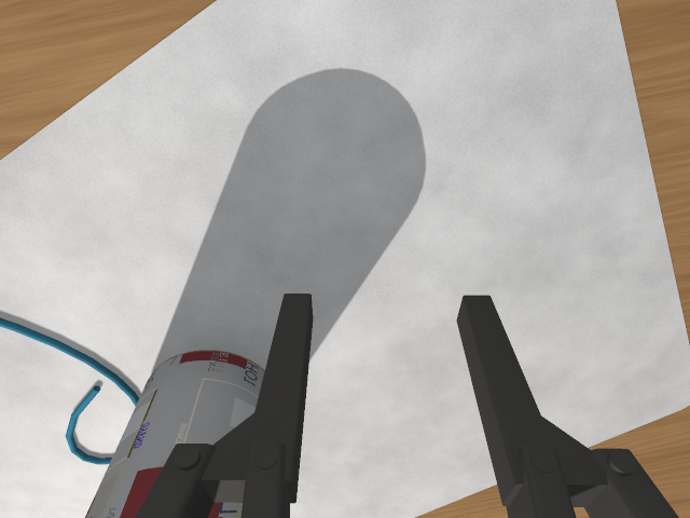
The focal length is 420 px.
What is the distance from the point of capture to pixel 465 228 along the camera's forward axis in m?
0.20

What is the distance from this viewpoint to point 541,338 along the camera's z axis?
241mm

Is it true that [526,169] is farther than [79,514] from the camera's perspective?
No

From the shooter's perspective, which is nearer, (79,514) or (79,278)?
(79,278)

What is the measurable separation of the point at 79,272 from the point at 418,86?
176 mm

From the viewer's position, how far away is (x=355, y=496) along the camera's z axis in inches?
11.83

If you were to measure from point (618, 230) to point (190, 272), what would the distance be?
21.2cm

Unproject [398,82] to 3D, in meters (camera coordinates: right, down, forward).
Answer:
(0.021, -0.071, 0.169)

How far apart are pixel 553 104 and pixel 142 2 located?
165 mm

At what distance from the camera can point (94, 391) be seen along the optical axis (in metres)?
0.23

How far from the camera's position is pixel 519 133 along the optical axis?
0.18m

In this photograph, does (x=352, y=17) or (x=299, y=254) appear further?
(x=299, y=254)

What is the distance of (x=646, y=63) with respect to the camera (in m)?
0.17

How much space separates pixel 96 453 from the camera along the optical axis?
0.26 m

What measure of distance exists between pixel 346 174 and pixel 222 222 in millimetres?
61

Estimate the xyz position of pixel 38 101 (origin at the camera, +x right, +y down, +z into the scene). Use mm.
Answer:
(-119, -61, 163)

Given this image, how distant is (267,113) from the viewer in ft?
0.56
